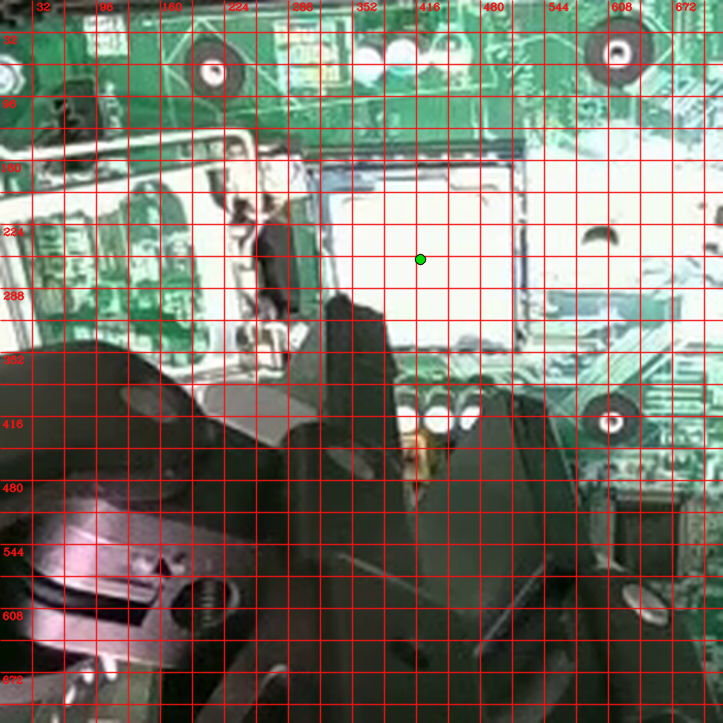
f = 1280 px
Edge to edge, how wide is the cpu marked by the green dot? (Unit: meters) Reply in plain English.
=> 0.040 m, roughly.
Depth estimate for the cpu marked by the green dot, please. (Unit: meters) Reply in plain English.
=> About 0.250 m.
